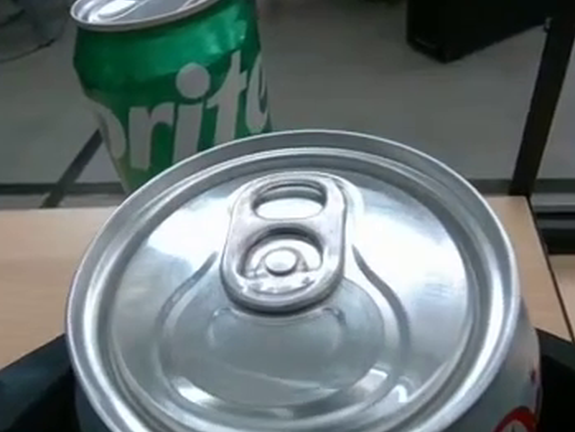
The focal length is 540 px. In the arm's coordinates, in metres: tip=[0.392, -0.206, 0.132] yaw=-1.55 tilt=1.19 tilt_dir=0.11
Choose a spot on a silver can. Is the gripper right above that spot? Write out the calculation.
Silver can: at (292, 325)
Going straight down, the gripper lands at: (316, 338)
Error right in the image ~ 0.000 m
Error up in the image ~ -0.023 m, after correcting for the viewing angle (in raw pixels, the point is above the landing spot)
Image right, in the arm's axes = (cos(yaw), sin(yaw)) = (cos(-1.55), sin(-1.55)) = (0.021, -1.000)
Image up, in the arm's axes = (-sin(yaw), cos(yaw)) = (1.000, 0.021)
Move = error right * image right + error up * image up = 0.000 * (0.021, -1.000) + (-0.023) * (1.000, 0.021) = (-0.023, 0.000) m
New position = tip + move = (0.392, -0.206) + (-0.023, 0.000) = (0.369, -0.206) m
Length of the move = sqrt((-0.023)**2 + 0.000**2) = 0.023 m
Lined up (within 0.02 m)? 0.023 >= 0.02, so no
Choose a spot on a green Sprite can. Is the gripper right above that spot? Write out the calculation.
Green Sprite can: at (177, 70)
Going straight down, the gripper lands at: (316, 338)
Error right in the image ~ -0.035 m
Error up in the image ~ 0.093 m
Image right, in the arm's axes = (cos(yaw), sin(yaw)) = (cos(-1.55), sin(-1.55)) = (0.021, -1.000)
Image up, in the arm's axes = (-sin(yaw), cos(yaw)) = (1.000, 0.021)
Move = error right * image right + error up * image up = -0.035 * (0.021, -1.000) + 0.093 * (1.000, 0.021) = (0.092, 0.037) m
New position = tip + move = (0.392, -0.206) + (0.092, 0.037) = (0.484, -0.169) m
Length of the move = sqrt(0.092**2 + 0.037**2) = 0.099 m
Lined up (within 0.02 m)? 0.099 >= 0.02, so no
